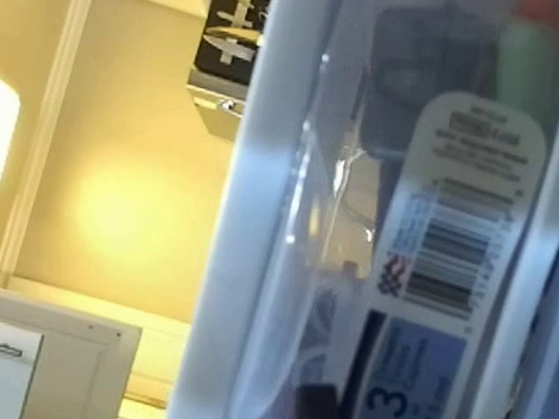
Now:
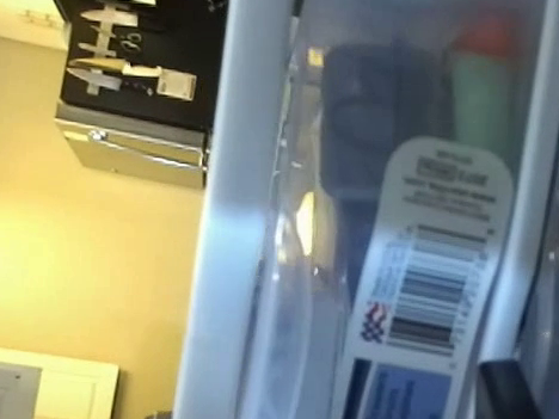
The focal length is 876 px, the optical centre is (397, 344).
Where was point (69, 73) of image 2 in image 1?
[206, 40]
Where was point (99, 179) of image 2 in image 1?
[223, 148]
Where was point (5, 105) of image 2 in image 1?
[143, 67]
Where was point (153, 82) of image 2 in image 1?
hidden
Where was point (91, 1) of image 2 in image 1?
out of view
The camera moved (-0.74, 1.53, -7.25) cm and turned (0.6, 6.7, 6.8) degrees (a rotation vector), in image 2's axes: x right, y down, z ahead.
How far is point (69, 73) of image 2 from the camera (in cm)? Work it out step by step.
Match in image 1: (206, 40)
Lens distortion: small
With the camera's turn undone = (206, 40) rotated by (-0.6, -6.7, -6.8) degrees = (61, 71)
Shift in x = 61 − 69 = -8 px, too small to triangulate
Estimated depth ≈ 337.4 cm
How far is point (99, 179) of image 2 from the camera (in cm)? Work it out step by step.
Match in image 1: (223, 148)
Lens distortion: small
With the camera's turn undone = (223, 148) rotated by (-0.6, -6.7, -6.8) degrees = (92, 180)
Shift in x = 92 − 99 = -7 px, too small to triangulate
Estimated depth ≈ 379.7 cm
